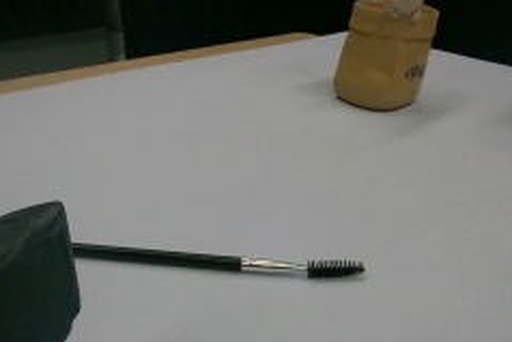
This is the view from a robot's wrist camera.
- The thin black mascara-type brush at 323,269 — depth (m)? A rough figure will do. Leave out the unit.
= 0.21
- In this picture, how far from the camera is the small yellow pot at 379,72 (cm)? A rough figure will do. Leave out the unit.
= 39
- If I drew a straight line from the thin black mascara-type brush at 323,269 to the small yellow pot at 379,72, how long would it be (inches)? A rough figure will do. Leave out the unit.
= 10
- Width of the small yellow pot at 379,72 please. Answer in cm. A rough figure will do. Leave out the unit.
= 7
